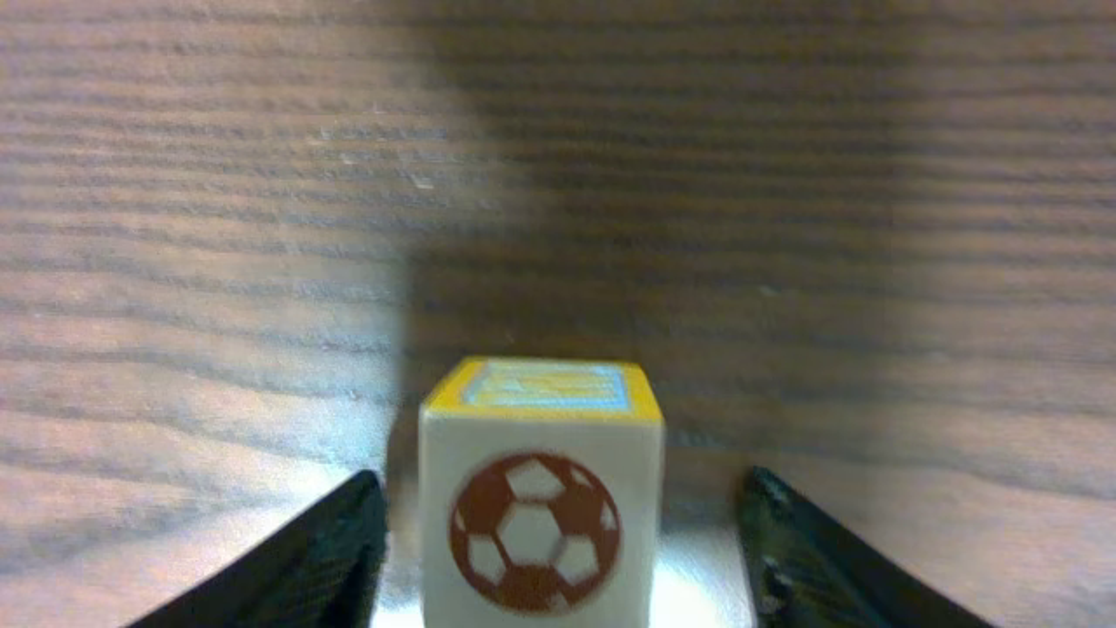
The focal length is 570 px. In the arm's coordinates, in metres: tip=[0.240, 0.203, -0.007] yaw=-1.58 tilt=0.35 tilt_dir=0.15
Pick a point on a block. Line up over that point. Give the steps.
Block: pixel (541, 428)
Spot straight below the gripper: (551, 519)
Error right in the image ≈ 0.000 m
Error up in the image ≈ 0.023 m
Image right, in the arm's axes = (cos(yaw), sin(yaw)) = (cos(-1.58), sin(-1.58)) = (-0.009, -1.000)
Image up, in the arm's axes = (-sin(yaw), cos(yaw)) = (1.000, -0.009)
Move = error right × image right + error up × image up = 0.000 × (-0.009, -1.000) + 0.023 × (1.000, -0.009) = (0.023, 0.000) m
New position = tip + move = (0.240, 0.203) + (0.023, 0.000) = (0.263, 0.203) m
Length of the move = √(0.023² + 0.000²) = 0.023 m
Lined up before moving (within 0.02 m)? 0.023 ≥ 0.02, so no
